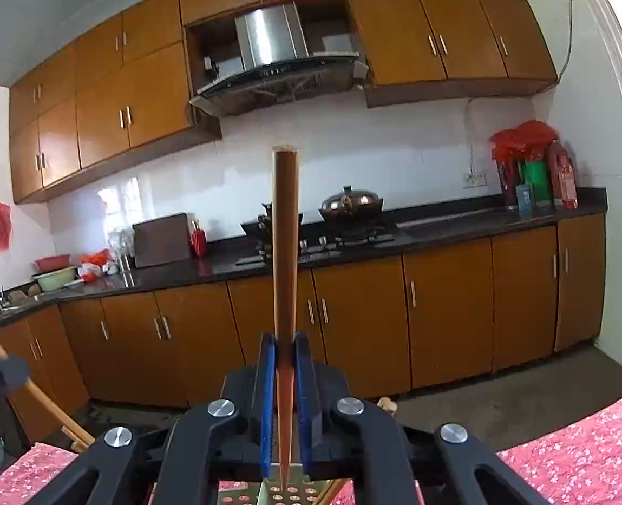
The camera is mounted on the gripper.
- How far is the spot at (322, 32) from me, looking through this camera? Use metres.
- 1.72 metres
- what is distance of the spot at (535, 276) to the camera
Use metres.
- 1.28 metres
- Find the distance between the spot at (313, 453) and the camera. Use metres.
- 0.07 metres
